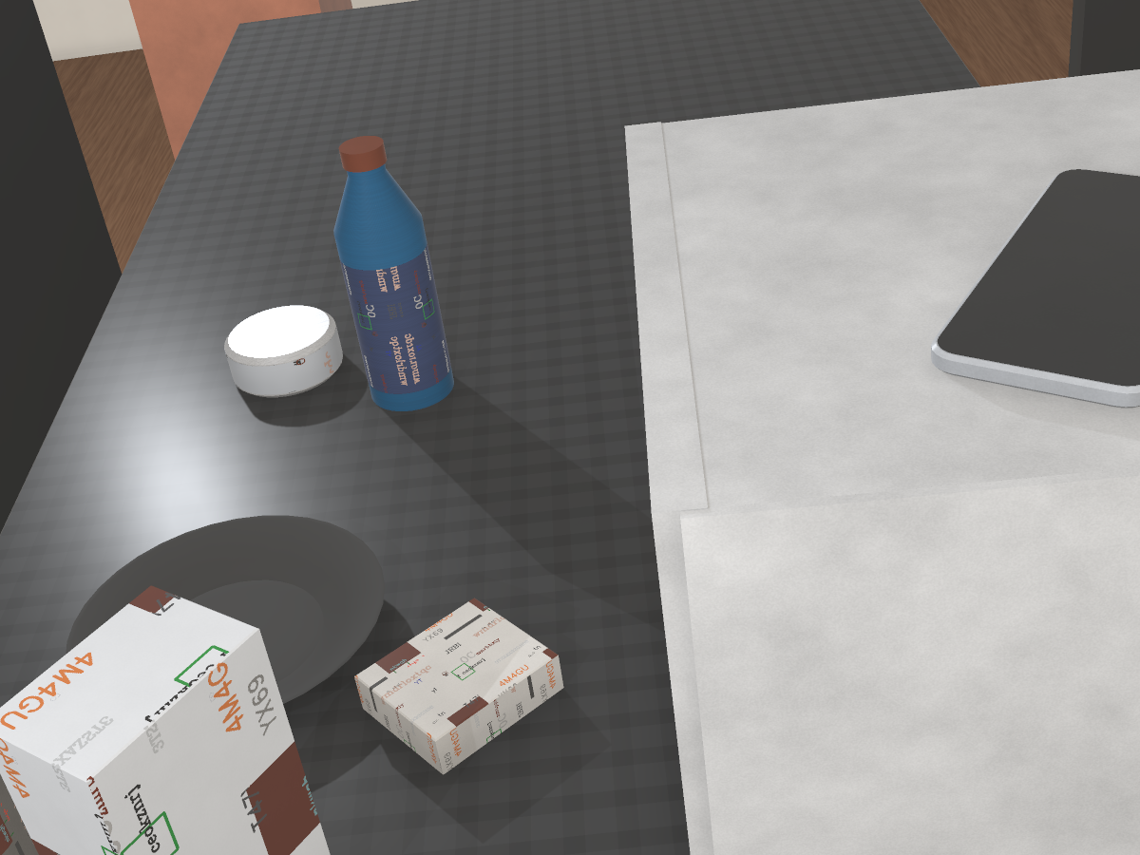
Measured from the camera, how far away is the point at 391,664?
817 millimetres

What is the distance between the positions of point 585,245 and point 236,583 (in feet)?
1.55

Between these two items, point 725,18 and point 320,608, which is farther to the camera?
point 725,18

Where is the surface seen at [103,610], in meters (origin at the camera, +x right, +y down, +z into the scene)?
(-0.280, 0.110, 0.898)

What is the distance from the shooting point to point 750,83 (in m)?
1.52

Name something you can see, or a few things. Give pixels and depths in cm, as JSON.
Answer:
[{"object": "box", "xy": [459, 684], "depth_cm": 79.7}, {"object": "can", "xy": [283, 351], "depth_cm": 110.2}]

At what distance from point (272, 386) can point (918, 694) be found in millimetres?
708

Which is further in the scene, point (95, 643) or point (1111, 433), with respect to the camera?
point (95, 643)

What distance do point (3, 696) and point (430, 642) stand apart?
10.26 inches

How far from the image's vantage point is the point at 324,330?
3.677ft

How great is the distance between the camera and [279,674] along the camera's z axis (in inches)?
33.60

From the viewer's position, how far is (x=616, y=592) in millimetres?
884

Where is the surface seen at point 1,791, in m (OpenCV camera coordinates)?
(-0.247, 0.158, 0.650)

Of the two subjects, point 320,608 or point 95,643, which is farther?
point 320,608

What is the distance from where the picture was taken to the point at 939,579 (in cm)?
46.6

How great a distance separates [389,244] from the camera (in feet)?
3.30

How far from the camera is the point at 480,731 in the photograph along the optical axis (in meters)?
0.79

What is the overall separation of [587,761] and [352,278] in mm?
405
